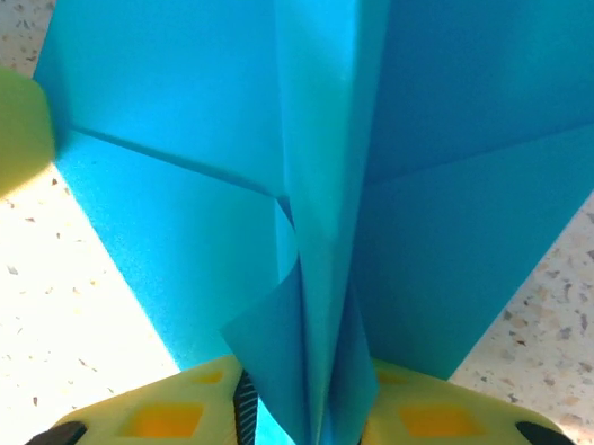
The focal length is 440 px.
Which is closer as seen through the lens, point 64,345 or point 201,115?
point 201,115

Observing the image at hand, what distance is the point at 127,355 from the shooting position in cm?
11.9

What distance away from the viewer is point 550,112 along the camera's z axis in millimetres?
78

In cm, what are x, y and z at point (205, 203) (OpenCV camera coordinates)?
(-2.1, -0.4, 10.2)

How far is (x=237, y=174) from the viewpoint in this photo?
0.322 feet

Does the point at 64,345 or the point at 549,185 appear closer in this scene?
the point at 549,185

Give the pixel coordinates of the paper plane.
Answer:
(188, 107)

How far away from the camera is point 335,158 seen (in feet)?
0.282

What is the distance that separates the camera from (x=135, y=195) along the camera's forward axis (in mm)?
105

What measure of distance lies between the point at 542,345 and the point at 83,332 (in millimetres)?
113

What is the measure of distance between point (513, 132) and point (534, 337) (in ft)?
0.138

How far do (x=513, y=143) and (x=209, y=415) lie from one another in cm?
7.0

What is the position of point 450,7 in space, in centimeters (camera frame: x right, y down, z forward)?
(2.7, -3.9, 7.8)

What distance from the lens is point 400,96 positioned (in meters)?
0.085

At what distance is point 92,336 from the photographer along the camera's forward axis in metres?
0.120

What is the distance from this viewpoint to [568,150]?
0.079 metres

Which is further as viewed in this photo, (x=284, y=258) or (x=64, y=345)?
(x=64, y=345)

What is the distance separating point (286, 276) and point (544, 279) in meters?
0.051
